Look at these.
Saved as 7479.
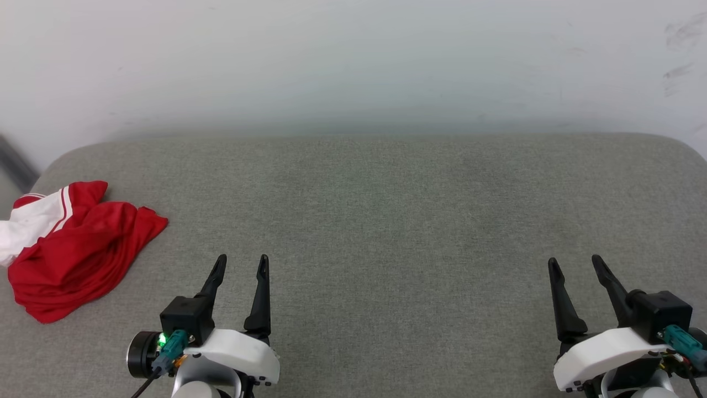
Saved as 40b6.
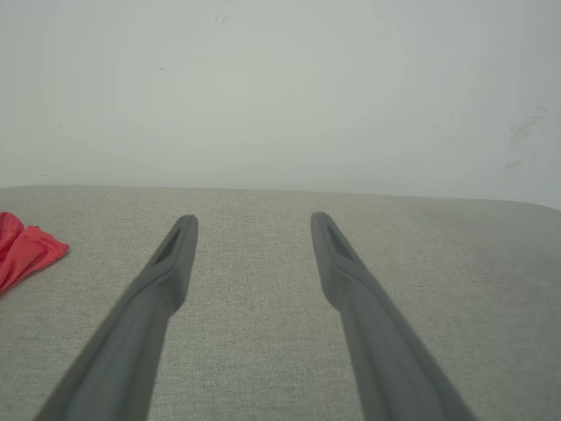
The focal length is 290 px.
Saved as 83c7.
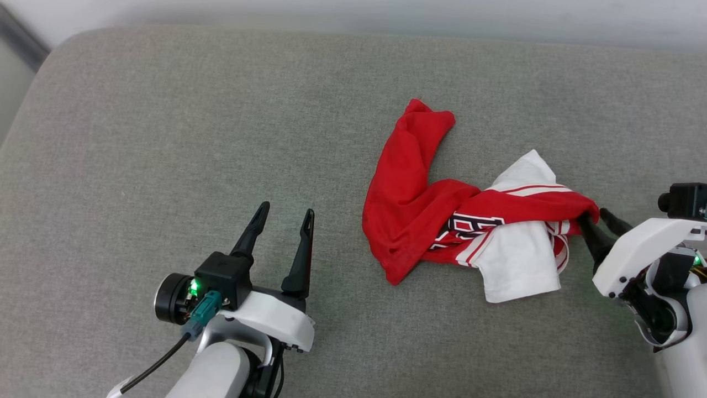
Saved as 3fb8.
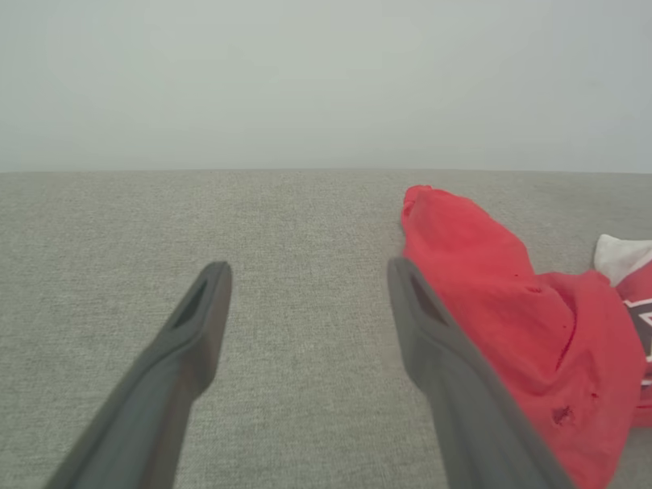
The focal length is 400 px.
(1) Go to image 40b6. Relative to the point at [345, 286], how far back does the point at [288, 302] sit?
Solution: 187 millimeters.
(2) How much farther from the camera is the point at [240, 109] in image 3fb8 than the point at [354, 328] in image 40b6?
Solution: 472 millimeters.
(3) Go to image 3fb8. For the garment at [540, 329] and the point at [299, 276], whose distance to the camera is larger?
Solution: The point at [299, 276].
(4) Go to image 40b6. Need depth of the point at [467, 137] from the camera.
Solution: 681 millimeters.
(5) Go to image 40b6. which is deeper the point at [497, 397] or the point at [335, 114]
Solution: The point at [335, 114].
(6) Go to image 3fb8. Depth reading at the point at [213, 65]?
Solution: 506 millimeters.
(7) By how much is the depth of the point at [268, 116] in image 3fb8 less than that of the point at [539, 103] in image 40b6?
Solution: 109 millimeters.
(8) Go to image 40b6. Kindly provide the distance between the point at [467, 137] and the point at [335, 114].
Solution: 336 millimeters.
